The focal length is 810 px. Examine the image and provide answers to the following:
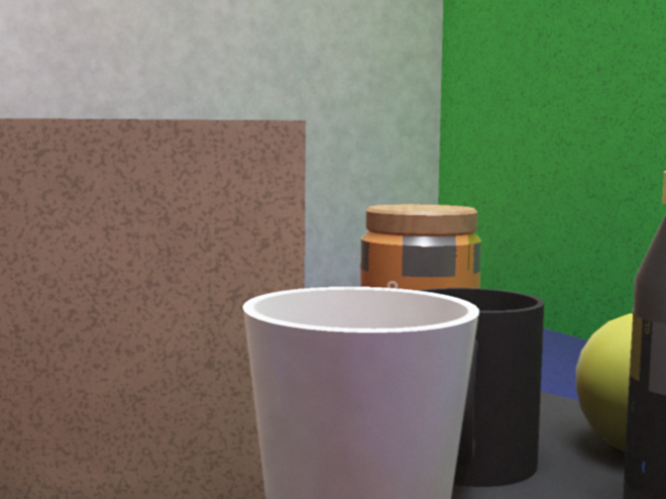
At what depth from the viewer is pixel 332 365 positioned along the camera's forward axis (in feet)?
0.790

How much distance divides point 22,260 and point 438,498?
19.8 centimetres

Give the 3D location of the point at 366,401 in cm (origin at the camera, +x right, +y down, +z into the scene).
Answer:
(1.0, 4.5, 24.2)

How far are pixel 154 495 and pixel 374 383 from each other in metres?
0.163

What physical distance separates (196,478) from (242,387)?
0.151 feet

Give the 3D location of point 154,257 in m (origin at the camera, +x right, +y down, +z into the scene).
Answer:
(-0.076, 0.004, 0.345)

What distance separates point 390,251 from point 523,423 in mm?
140

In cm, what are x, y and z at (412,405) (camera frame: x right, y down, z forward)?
(2.4, 4.7, 24.6)

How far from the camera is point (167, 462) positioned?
35.6cm

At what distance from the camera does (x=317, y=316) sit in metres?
0.309

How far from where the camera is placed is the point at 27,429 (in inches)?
13.76

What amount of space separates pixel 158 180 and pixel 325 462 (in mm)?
150

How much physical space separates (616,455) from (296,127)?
245 mm

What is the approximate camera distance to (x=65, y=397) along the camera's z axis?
1.146 ft

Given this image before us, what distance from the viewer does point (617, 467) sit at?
0.415 meters

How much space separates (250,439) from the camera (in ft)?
1.173

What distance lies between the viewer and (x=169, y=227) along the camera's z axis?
344 mm

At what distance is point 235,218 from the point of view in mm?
346
